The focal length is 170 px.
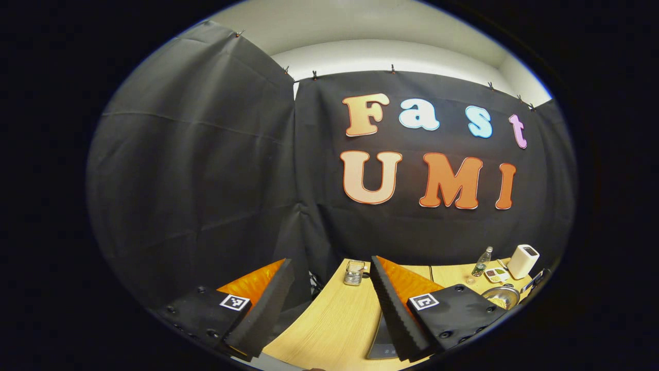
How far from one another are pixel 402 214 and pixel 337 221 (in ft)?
1.26

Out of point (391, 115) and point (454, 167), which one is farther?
point (391, 115)

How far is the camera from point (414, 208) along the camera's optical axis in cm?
75.2

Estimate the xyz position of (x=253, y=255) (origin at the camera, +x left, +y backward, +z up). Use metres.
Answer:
(0.337, -0.609, -0.333)

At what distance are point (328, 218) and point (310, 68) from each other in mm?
1215

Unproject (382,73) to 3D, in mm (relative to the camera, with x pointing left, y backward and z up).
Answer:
(-332, -762, 817)

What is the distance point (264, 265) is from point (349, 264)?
15.64 inches

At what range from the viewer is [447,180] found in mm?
669

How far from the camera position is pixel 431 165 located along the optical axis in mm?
699

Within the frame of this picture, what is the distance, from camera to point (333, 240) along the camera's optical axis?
102.6 centimetres

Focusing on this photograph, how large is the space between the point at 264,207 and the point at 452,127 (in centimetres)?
106.2

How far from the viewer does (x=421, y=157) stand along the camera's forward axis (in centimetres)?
72.0

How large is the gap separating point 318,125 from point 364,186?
0.49 meters

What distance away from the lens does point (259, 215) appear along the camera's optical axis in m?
0.67

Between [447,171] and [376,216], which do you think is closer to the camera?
[447,171]

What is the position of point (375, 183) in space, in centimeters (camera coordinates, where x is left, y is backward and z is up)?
(-23.4, -82.4, 2.6)

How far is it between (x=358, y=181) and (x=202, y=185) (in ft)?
2.36

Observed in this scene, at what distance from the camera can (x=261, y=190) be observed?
689 mm

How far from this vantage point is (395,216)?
2.610ft

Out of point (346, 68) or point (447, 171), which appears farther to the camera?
point (346, 68)

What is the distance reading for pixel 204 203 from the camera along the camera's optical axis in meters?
0.43
